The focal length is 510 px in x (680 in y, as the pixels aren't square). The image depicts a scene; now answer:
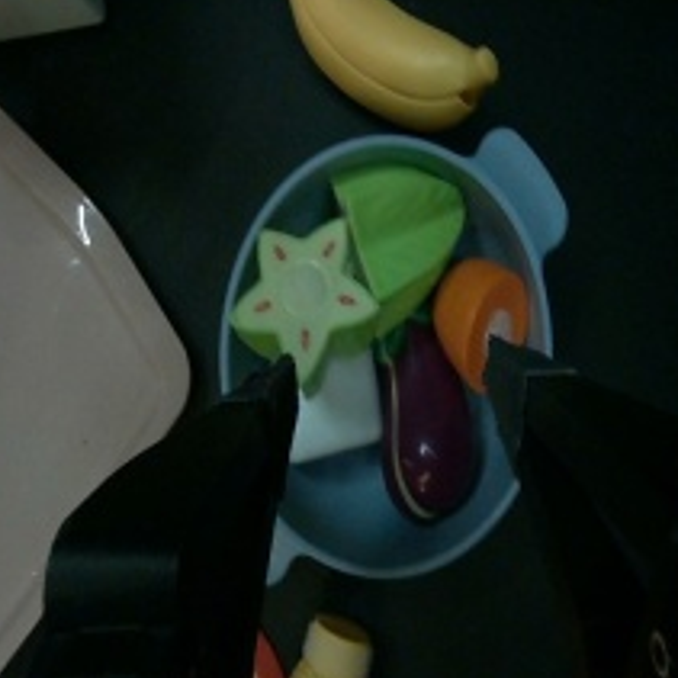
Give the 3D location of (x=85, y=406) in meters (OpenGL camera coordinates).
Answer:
(-0.121, -0.024, -0.249)

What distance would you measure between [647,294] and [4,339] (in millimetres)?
311

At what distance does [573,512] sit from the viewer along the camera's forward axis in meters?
0.111

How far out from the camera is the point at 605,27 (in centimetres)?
23.9

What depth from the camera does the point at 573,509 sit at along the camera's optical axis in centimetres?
11.2

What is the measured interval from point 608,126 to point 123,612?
9.96 inches

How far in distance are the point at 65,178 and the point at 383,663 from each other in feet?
0.763

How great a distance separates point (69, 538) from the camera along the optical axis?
0.076 m

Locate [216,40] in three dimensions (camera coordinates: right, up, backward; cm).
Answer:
(-6.2, 11.4, -25.5)

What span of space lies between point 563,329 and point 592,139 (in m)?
0.072

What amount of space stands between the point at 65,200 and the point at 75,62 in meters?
0.056

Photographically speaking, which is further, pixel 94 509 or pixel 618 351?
pixel 618 351

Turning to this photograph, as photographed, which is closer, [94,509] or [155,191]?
[94,509]

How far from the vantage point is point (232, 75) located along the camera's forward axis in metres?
0.253

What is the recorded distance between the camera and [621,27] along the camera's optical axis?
23.8 cm

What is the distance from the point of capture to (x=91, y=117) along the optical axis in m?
0.258

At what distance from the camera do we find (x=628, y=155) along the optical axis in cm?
23.4

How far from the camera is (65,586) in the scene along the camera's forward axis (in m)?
0.074

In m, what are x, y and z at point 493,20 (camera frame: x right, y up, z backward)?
(0.077, 0.120, -0.243)

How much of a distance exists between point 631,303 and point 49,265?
0.282 m
